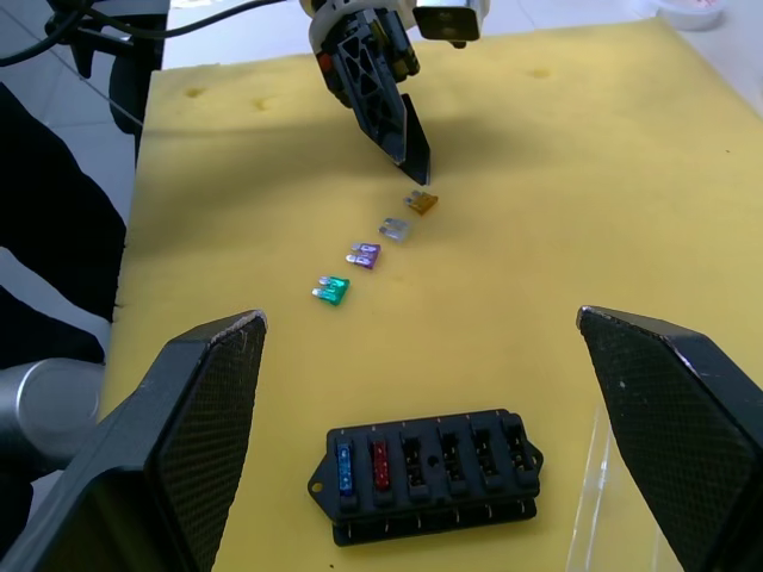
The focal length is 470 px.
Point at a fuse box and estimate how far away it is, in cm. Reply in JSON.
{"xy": [429, 478], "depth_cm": 19.5}
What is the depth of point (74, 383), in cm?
39.9
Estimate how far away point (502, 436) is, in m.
0.21
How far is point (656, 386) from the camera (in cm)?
7.7
